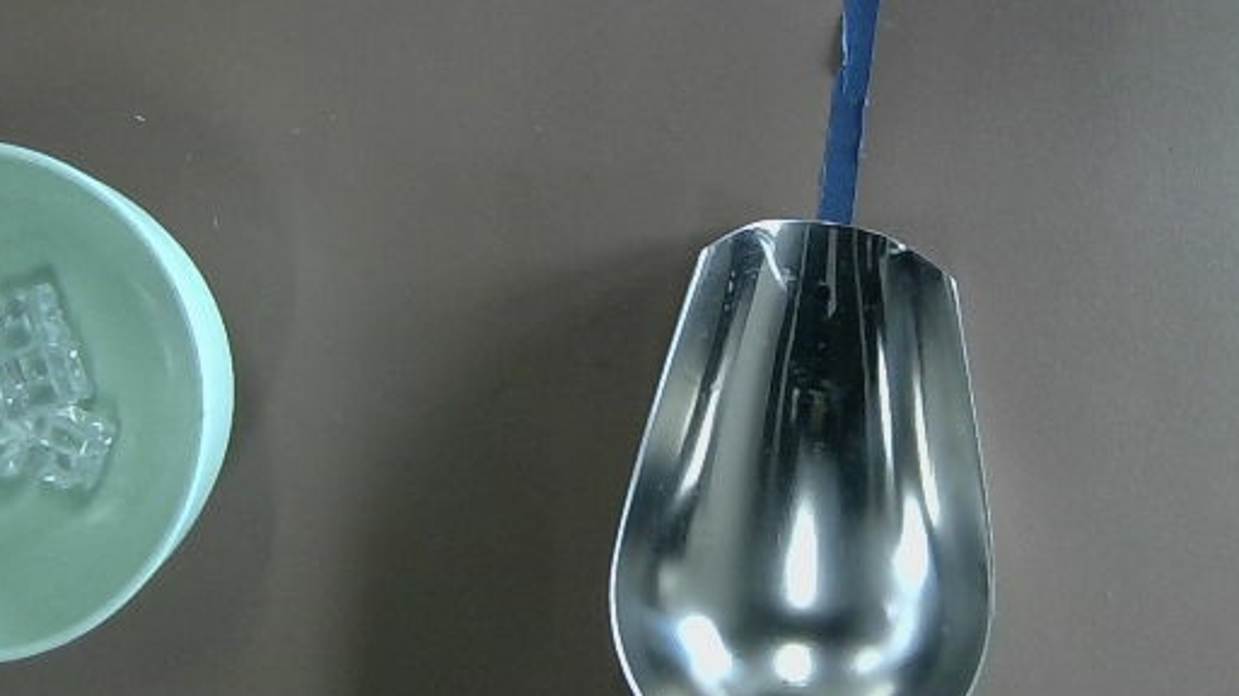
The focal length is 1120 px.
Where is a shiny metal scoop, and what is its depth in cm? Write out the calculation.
Location: (800, 583)
Edges: (621, 531), (989, 531)
Apparent span = 989 − 621 = 368 px
Real span ≈ 9.6 cm
Distance from the camera = focal length × real span / apparent span = 1120 × 9.6 / 368 = 29.2 cm
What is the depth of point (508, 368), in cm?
33.3
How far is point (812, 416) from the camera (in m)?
0.30
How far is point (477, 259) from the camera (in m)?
0.33
